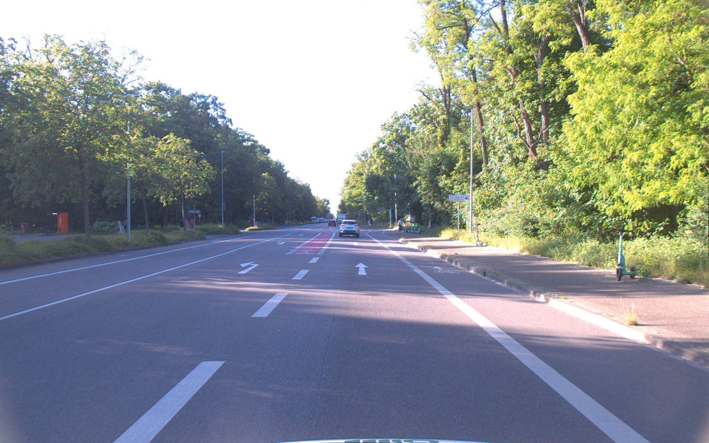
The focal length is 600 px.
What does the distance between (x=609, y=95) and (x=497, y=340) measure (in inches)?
418

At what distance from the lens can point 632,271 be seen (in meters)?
14.5

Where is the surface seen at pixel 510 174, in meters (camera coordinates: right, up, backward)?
(8.86, 2.46, -35.28)

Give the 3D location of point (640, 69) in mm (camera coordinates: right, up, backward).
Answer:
(7619, 3855, -16210)

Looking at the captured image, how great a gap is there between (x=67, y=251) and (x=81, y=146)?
6203 millimetres

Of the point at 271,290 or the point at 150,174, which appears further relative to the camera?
the point at 150,174

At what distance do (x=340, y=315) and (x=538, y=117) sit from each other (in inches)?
1078

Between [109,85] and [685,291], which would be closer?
[685,291]

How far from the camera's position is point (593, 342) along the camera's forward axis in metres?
7.85

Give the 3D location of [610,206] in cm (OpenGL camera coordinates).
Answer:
(722, 30, -1722)

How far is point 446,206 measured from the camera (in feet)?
166

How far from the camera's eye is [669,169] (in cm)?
1576

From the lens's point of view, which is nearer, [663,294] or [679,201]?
[663,294]

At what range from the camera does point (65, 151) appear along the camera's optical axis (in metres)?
28.0

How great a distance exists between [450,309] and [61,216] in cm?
6116

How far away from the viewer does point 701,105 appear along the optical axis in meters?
15.3

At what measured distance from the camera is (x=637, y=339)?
811 cm

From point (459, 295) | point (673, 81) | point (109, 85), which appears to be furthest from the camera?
point (109, 85)

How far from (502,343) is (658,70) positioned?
1072cm

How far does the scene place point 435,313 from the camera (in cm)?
999

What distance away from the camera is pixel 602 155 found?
20.2 meters

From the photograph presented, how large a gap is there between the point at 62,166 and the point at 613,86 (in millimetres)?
26116

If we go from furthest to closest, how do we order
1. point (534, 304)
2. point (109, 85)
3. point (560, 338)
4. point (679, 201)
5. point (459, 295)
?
point (109, 85)
point (679, 201)
point (459, 295)
point (534, 304)
point (560, 338)
